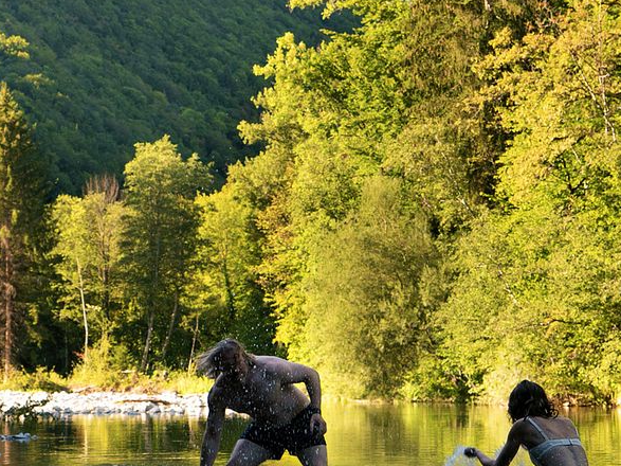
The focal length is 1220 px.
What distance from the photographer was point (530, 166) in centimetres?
3582

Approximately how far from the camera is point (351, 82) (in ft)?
169

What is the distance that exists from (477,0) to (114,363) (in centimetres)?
3051

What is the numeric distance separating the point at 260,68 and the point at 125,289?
60.2ft

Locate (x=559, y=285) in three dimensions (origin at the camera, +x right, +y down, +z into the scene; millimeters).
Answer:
(6937, 1464, 34239)

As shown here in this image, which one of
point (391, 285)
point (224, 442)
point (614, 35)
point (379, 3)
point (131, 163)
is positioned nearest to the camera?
point (224, 442)

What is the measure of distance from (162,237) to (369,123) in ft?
64.4

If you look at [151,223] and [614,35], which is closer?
[614,35]

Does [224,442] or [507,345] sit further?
[507,345]

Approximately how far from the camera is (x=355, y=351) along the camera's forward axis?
4293cm

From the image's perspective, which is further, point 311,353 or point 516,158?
point 311,353

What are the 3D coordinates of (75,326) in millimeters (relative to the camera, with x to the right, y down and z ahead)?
(-13466, 5366, 69856)

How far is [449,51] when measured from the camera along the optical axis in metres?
43.8

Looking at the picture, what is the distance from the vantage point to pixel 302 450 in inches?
471

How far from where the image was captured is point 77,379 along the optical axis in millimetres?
59167

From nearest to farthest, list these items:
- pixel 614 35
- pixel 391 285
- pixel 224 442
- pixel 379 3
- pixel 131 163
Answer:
pixel 224 442, pixel 614 35, pixel 391 285, pixel 379 3, pixel 131 163

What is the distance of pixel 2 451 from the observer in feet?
67.6

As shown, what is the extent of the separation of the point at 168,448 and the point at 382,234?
22989 mm

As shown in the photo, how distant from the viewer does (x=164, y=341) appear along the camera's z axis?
232 feet

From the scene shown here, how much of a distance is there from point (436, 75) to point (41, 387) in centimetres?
2558

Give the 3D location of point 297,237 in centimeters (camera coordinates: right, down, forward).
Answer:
(-60, 23, 5775)

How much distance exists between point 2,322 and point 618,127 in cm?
3767

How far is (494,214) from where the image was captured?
41.3 meters
